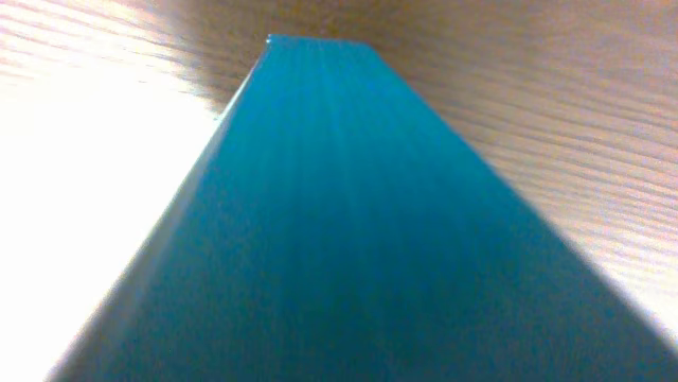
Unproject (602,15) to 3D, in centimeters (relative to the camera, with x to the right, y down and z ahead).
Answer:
(7.3, -4.9, 9.5)

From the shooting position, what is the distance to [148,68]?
0.096 meters

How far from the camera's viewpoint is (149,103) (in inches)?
3.97

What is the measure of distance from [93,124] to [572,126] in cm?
15.0

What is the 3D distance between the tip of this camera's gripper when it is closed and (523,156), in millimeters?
80

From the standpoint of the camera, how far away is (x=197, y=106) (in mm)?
102

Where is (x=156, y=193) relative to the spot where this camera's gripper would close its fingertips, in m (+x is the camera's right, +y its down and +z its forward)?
(-0.062, -0.033, 0.020)

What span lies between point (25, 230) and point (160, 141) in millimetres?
64

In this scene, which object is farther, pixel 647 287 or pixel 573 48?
pixel 647 287

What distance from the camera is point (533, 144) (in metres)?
0.113

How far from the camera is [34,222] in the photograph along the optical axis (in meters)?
0.118

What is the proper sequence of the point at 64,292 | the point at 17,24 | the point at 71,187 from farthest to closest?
the point at 64,292, the point at 71,187, the point at 17,24

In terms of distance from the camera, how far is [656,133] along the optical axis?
113mm

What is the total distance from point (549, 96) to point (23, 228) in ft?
0.595

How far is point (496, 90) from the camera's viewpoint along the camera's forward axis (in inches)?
4.10

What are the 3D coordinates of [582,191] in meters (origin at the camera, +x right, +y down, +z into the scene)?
(0.087, 0.000, 0.124)

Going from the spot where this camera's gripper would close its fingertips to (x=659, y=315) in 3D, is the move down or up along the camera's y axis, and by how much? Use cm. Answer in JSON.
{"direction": "down", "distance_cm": 2.4}

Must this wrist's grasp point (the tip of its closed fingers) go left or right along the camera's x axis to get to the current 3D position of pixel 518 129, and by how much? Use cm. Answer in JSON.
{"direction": "right", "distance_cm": 5.8}

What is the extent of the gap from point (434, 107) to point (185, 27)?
7.4 centimetres

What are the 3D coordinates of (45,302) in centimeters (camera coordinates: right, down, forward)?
(-11.9, 4.5, 13.7)

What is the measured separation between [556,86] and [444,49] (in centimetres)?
3.8

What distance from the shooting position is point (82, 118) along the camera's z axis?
10.2 cm

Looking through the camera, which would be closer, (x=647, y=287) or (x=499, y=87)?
(x=499, y=87)

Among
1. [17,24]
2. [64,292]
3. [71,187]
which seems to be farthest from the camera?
[64,292]

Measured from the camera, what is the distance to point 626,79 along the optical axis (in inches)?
4.10

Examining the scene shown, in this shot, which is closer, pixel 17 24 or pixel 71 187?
pixel 17 24

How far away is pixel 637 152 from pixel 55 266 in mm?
214
